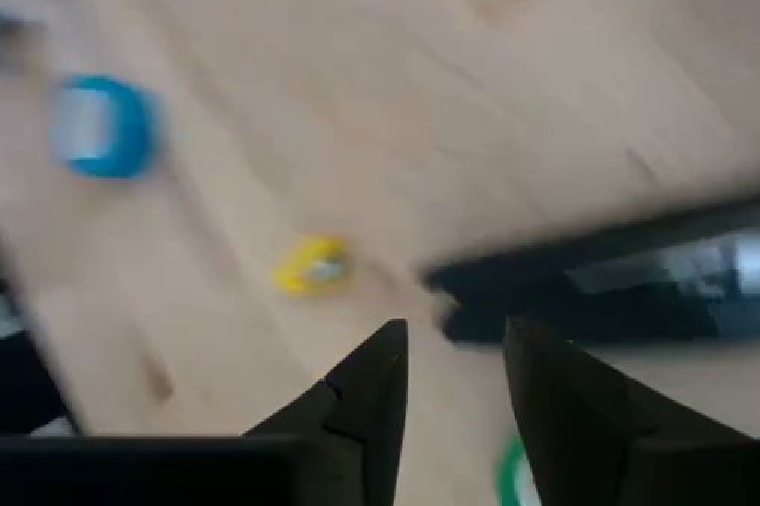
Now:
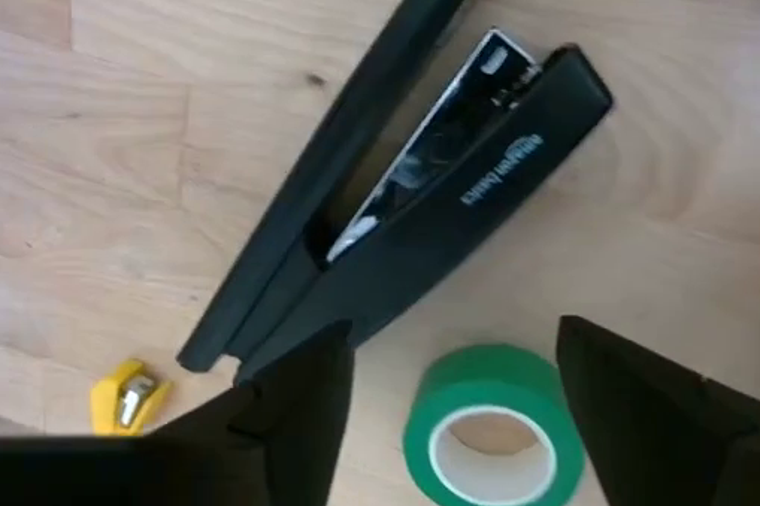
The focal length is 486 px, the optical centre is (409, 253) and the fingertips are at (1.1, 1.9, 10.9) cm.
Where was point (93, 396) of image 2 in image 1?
[297, 247]
